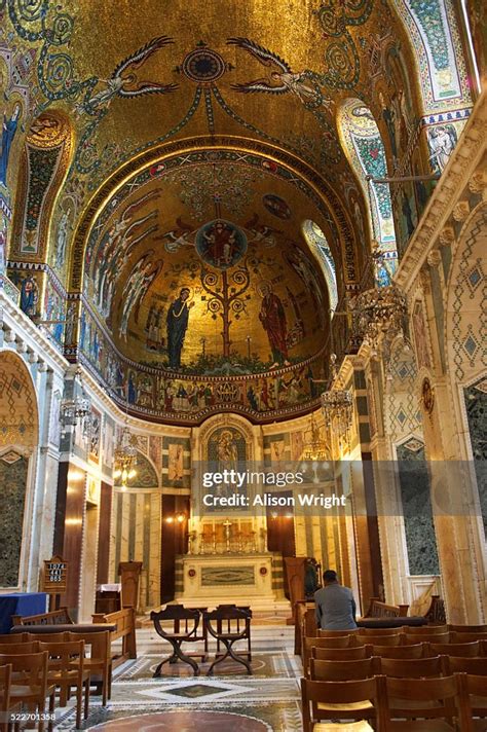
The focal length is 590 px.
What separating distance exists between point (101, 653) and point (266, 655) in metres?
4.28

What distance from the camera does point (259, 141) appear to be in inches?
671

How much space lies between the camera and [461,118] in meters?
9.88

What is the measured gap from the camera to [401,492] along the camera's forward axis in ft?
42.8

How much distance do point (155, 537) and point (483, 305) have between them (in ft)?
50.4

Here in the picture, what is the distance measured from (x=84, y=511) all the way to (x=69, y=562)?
1.74 metres

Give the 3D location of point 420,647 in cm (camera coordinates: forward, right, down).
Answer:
(520, 156, 247)

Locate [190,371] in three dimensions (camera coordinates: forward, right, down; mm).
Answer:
(23719, -2124, 227)

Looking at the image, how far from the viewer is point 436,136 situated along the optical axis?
9914 millimetres

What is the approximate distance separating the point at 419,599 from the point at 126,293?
1462 cm

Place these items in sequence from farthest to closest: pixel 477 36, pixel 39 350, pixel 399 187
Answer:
pixel 39 350 → pixel 399 187 → pixel 477 36

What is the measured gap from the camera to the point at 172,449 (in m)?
22.4

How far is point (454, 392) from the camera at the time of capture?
8820mm

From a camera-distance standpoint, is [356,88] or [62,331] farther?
[62,331]

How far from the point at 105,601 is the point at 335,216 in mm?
12287

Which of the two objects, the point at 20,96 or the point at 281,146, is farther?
the point at 281,146

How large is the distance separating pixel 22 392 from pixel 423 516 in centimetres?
940

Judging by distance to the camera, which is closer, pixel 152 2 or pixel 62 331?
pixel 152 2

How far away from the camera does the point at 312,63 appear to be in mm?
13609

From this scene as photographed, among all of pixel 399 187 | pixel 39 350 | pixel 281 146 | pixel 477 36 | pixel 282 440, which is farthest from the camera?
pixel 282 440

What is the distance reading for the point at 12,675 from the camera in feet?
18.1

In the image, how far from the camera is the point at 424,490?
41.9ft

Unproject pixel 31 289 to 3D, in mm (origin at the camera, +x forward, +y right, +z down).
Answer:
(14336, -5147, -1857)
